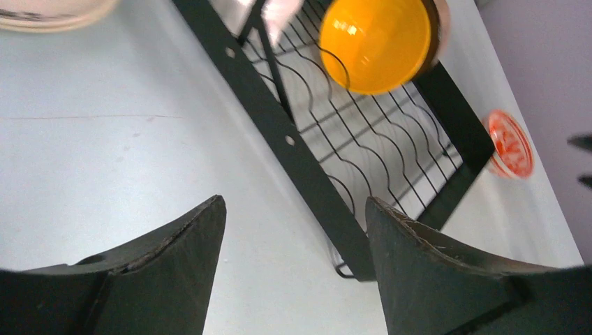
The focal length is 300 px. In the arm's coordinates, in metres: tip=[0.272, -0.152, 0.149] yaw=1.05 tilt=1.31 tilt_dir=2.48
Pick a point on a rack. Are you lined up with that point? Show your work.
Rack: at (395, 146)
Spot straight below the gripper: (220, 242)
Gap right in the image ≈ 0.205 m
Gap up in the image ≈ 0.131 m
Image right, in the arm's axes = (cos(yaw), sin(yaw)) = (cos(1.05), sin(1.05)) = (0.498, 0.867)
Image up, in the arm's axes = (-sin(yaw), cos(yaw)) = (-0.867, 0.498)
Move = gap right * image right + gap up * image up = 0.205 * (0.498, 0.867) + 0.131 * (-0.867, 0.498) = (-0.011, 0.243) m
New position = tip + move = (0.272, -0.152) + (-0.011, 0.243) = (0.261, 0.091) m
Distance to move = sqrt((-0.011)^2 + 0.243^2) = 0.243 m
Lined up (within 0.02 m)? 0.243 >= 0.02, so no
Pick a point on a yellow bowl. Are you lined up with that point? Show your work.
Yellow bowl: at (375, 31)
Spot straight below the gripper: (220, 242)
Gap right in the image ≈ 0.140 m
Gap up in the image ≈ 0.245 m
Image right, in the arm's axes = (cos(yaw), sin(yaw)) = (cos(1.05), sin(1.05)) = (0.498, 0.867)
Image up, in the arm's axes = (-sin(yaw), cos(yaw)) = (-0.867, 0.498)
Move = gap right * image right + gap up * image up = 0.140 * (0.498, 0.867) + 0.245 * (-0.867, 0.498) = (-0.143, 0.243) m
New position = tip + move = (0.272, -0.152) + (-0.143, 0.243) = (0.129, 0.091) m
Distance to move = sqrt((-0.143)^2 + 0.243^2) = 0.282 m
Lined up (within 0.02 m)? 0.282 >= 0.02, so no
